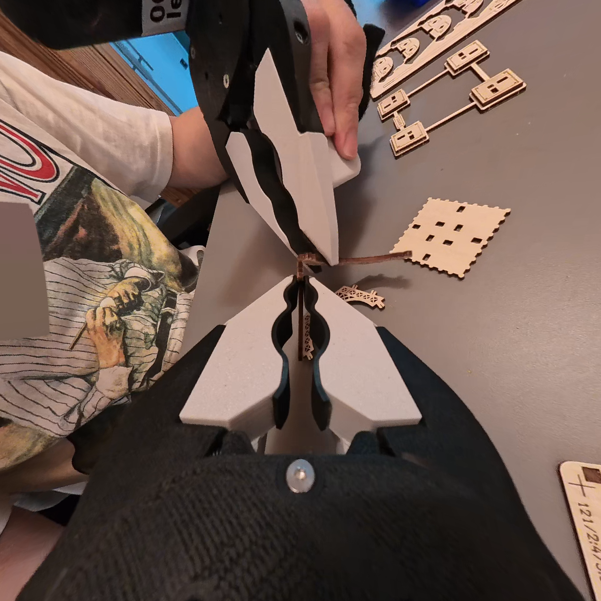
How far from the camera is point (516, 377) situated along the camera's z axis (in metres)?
0.11

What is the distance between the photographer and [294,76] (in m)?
0.11

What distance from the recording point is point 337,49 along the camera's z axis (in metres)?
0.13

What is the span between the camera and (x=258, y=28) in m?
0.11

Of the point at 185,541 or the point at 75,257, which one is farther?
the point at 75,257

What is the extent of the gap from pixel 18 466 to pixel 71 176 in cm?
29.4

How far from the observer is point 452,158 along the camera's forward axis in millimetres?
174

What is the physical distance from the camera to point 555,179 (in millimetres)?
133

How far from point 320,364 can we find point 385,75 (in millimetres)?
320

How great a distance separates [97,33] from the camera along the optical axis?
0.12 m

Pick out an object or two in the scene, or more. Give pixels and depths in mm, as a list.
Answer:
- slotted square plate (452,237): 148 mm

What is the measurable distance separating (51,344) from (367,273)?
294 mm

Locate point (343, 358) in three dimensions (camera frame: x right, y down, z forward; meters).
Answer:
(0.014, 0.019, 0.081)

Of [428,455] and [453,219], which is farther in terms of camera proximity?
[453,219]

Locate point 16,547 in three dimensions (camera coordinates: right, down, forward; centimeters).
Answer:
(-22.8, 19.8, 20.2)

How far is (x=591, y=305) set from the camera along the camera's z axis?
0.344 ft

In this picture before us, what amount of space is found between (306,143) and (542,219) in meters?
0.12

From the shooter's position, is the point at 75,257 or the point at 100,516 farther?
the point at 75,257
